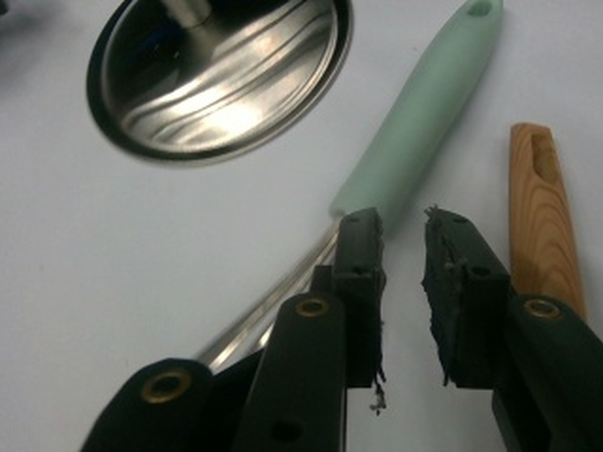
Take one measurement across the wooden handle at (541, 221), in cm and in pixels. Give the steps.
Actual size ≈ 2.0 cm
Edges: (509, 226), (570, 218)
Apparent size = √((570 - 509)² + (226 - 218)²) = 62 px
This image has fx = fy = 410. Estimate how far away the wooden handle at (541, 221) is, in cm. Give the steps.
Distance = focal length × actual size / apparent size = 410 × 2.0 / 62 = 13.2 cm
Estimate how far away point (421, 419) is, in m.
0.14
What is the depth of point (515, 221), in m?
0.14
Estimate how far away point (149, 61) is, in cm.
21.3
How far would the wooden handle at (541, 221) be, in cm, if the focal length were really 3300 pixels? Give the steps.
Distance = focal length × actual size / apparent size = 3300 × 2.0 / 62 = 106.5 cm
